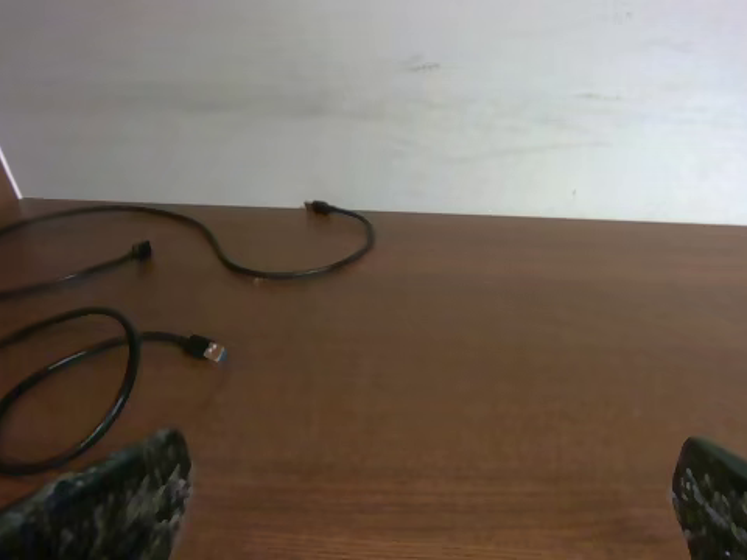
Tell the distance of the fingers tips to the small plug @ (201, 347). In metres, please. -> roughly 0.337m
